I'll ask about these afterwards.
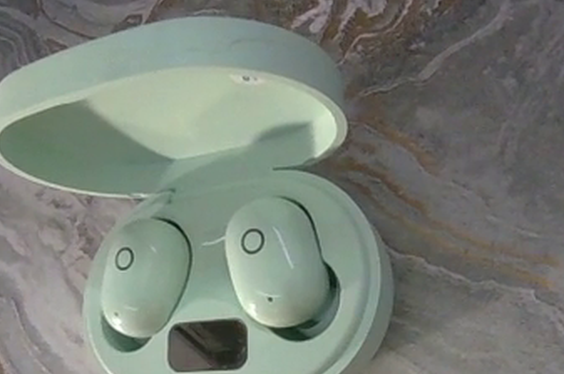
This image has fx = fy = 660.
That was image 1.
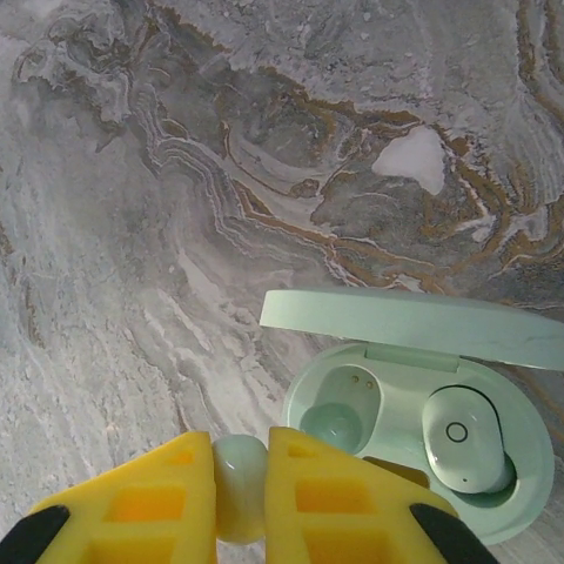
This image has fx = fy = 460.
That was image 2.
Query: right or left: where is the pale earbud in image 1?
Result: left
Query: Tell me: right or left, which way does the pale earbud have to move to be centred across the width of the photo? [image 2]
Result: left
